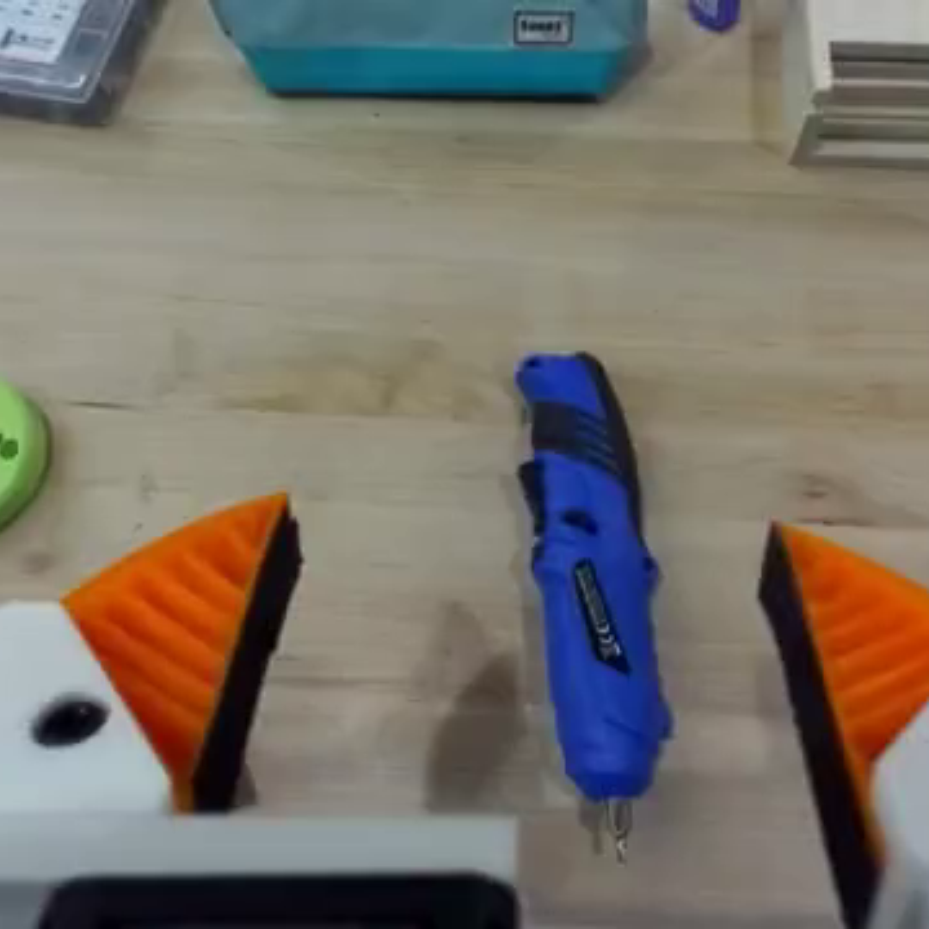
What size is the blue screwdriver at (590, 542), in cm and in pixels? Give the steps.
True span ≈ 21.4 cm
Edges: (563, 356), (632, 823)
Apparent span = √((632 - 563)² + (823 - 356)²) = 472 px
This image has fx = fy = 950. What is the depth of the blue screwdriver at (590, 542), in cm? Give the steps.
Depth = focal length · true span / apparent span = 950 · 21.4 / 472 = 43.1 cm
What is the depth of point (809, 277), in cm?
51.1
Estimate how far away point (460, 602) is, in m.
0.448
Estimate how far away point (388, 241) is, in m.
0.525
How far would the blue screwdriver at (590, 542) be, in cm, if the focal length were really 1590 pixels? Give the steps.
Depth = focal length · true span / apparent span = 1590 · 21.4 / 472 = 72.1 cm
